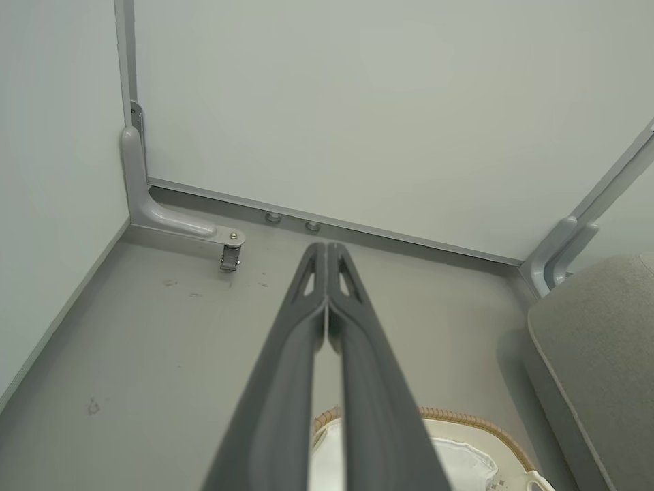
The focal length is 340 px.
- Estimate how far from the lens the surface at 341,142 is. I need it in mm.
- 642 mm
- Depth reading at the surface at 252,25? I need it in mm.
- 503 mm
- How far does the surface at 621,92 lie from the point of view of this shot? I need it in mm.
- 584 mm
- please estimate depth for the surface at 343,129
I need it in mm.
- 625 mm
